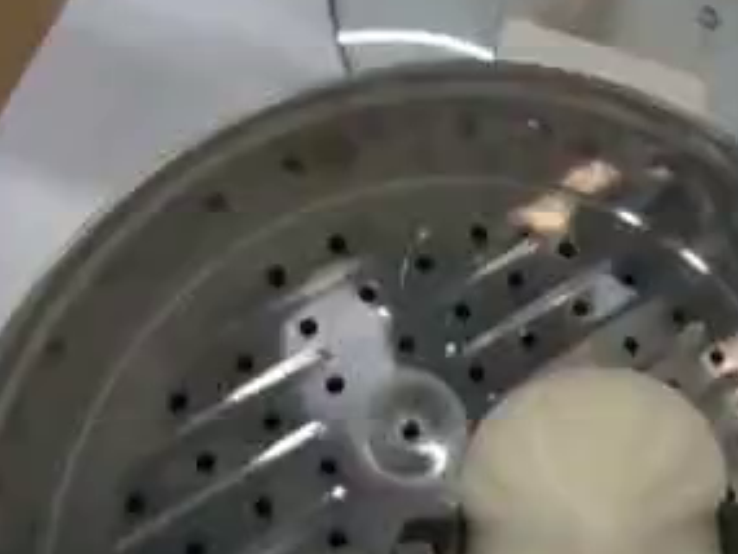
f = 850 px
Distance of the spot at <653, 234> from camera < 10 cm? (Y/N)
N

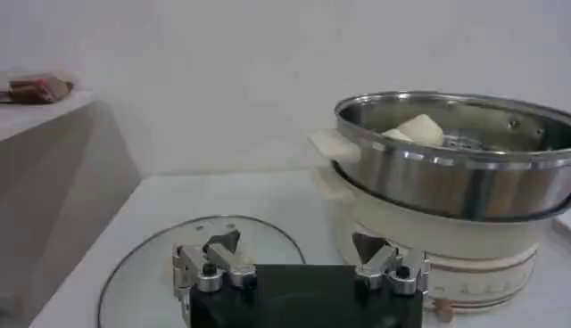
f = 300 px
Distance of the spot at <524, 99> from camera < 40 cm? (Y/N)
N

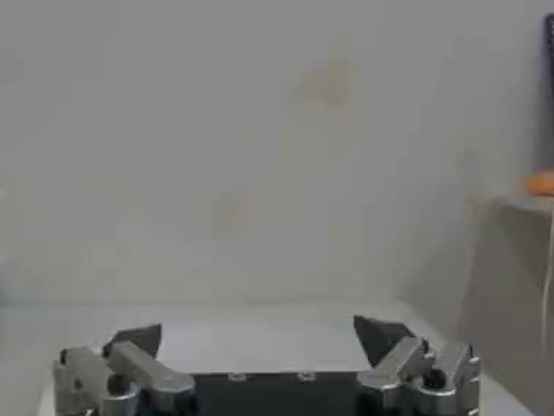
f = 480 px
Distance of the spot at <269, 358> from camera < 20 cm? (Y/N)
N

